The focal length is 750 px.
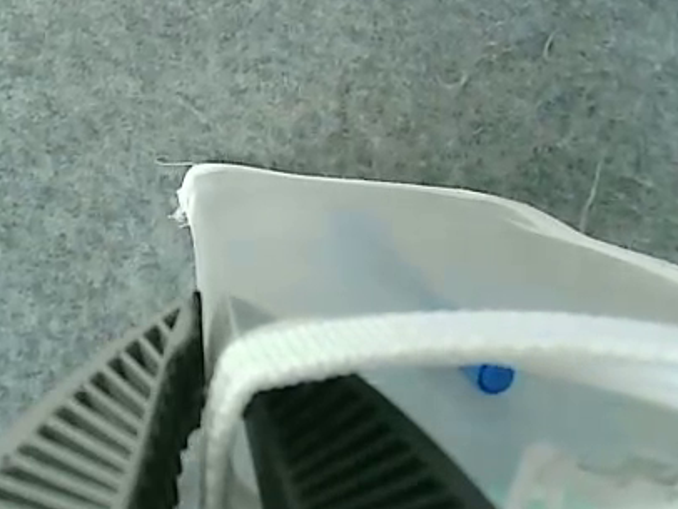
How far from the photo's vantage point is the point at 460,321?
11.1 cm

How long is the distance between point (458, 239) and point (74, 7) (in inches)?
7.42

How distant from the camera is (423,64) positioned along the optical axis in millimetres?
332

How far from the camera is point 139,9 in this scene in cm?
31.8

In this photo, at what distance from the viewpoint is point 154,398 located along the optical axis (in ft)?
0.353

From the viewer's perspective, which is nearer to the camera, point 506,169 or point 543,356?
point 543,356

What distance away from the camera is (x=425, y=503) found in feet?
0.297

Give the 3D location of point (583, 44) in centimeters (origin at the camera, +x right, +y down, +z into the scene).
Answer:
(10.9, -9.4, 34.5)

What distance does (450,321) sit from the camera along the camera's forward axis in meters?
0.111

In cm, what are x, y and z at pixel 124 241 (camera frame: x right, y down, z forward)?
(-8.7, -0.5, 29.9)

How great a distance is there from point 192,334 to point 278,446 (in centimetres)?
3.4

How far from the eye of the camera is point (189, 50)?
0.317m

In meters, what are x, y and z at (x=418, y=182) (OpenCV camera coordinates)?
(0.033, -0.030, 0.321)

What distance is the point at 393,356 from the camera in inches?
4.24

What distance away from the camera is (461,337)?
0.109 meters

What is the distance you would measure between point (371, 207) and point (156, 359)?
18.6 centimetres

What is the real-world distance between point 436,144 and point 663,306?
4.28 inches

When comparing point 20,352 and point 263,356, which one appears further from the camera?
point 20,352

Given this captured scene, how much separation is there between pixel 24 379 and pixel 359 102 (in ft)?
0.582

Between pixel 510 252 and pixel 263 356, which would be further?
pixel 510 252

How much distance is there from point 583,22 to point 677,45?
4.4 centimetres
